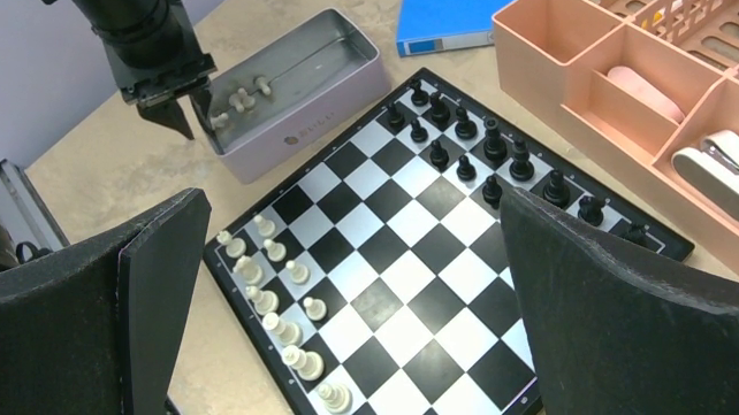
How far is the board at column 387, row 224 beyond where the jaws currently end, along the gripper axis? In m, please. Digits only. 0.127
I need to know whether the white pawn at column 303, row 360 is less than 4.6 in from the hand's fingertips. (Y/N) N.
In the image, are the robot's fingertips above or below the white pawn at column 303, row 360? Above.
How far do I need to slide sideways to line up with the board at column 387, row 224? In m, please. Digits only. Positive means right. +0.026
